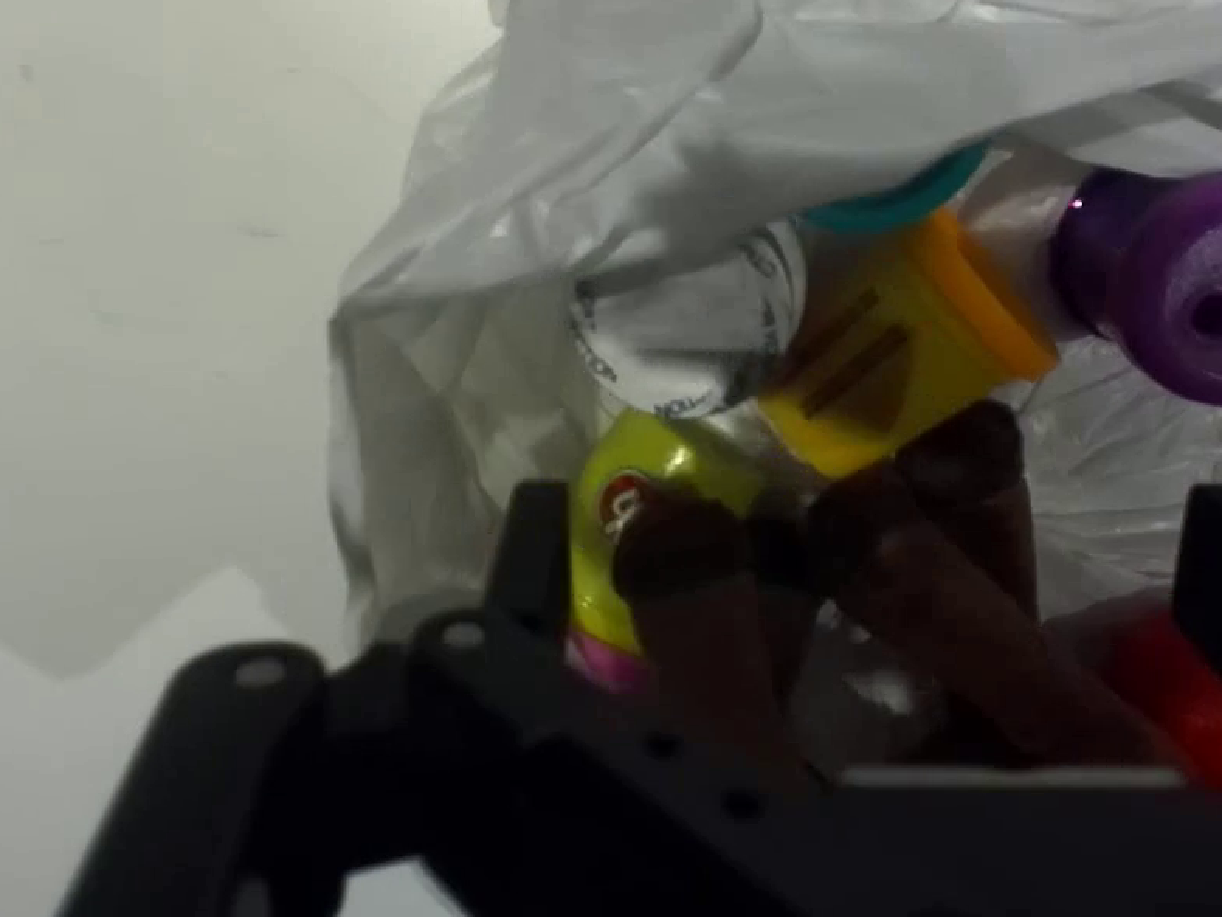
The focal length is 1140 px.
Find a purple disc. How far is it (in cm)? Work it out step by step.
Position in the image: (1207, 262)
Edges: (1204, 402), (1209, 174)
Span in pixels = sqrt((1209 - 1204)**2 + (402 - 174)**2) = 228 px
True span ~ 4.4 cm
Distance = focal length * true span / span in pixels = 1140 * 4.4 / 228 = 22.0 cm
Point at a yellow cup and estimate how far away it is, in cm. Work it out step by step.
Position in the image: (917, 337)
Edges: (768, 420), (1008, 282)
Span in pixels = sqrt((1008 - 768)**2 + (420 - 282)**2) = 277 px
True span ~ 5.9 cm
Distance = focal length * true span / span in pixels = 1140 * 5.9 / 277 = 24.3 cm
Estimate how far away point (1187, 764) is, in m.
0.25
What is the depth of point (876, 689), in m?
0.28
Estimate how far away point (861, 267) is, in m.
0.24
